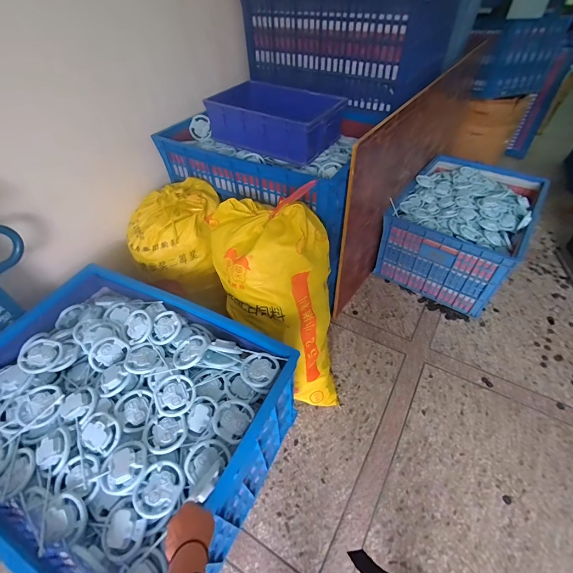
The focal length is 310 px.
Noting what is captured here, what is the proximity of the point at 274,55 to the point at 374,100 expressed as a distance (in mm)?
537

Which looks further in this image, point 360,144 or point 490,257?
point 490,257

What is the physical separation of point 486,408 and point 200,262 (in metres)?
1.433

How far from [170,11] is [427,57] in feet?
3.817

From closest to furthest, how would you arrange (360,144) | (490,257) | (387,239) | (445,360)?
(360,144)
(490,257)
(445,360)
(387,239)

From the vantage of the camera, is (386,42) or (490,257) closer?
(386,42)

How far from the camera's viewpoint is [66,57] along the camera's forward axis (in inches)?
48.56

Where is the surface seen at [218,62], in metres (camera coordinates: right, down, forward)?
(-0.337, -1.105, 1.518)

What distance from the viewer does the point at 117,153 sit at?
4.754 ft

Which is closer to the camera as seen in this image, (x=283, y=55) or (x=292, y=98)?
(x=292, y=98)

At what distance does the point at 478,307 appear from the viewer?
66.22 inches

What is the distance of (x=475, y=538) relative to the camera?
3.568 feet

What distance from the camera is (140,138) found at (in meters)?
1.494

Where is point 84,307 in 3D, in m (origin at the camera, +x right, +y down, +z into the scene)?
(-0.761, 0.078, 1.162)

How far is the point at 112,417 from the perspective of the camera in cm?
80.9

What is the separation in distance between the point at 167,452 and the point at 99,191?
3.960ft

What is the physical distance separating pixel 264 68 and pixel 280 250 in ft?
3.755

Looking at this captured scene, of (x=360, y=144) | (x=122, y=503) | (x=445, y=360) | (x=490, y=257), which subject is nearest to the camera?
(x=122, y=503)

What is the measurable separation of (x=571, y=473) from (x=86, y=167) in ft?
7.722

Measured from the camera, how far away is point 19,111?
1174 millimetres

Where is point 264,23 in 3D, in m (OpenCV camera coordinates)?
(-0.099, -1.201, 1.405)

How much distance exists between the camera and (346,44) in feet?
4.242

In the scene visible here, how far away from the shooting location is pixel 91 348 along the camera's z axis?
929 millimetres
